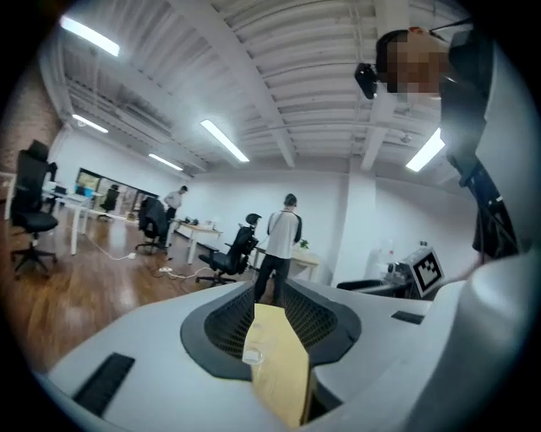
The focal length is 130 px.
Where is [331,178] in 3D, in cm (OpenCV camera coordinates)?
(136.0, -78.5, 261.4)

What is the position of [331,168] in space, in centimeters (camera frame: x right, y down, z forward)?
(137.1, -101.9, 260.2)

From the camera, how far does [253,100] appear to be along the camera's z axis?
137.9 cm

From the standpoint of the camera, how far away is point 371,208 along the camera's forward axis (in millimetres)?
2042

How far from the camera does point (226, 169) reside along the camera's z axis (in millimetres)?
4043

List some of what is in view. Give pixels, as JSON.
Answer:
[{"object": "table", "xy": [287, 380]}, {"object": "glass", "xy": [254, 354]}]

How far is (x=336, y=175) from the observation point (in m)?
2.582

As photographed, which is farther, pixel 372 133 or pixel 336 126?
pixel 336 126

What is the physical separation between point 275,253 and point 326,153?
8.075 ft

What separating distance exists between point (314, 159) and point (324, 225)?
154.8cm

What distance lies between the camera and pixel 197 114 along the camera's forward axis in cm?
202.1

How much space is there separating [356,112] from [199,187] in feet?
16.457

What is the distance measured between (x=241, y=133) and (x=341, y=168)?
228.9 centimetres

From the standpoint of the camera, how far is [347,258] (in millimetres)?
2066

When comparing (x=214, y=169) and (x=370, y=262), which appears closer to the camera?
(x=370, y=262)

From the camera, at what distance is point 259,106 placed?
58.12 inches

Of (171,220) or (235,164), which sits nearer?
(171,220)

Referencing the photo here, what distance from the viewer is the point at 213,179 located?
4.220 meters
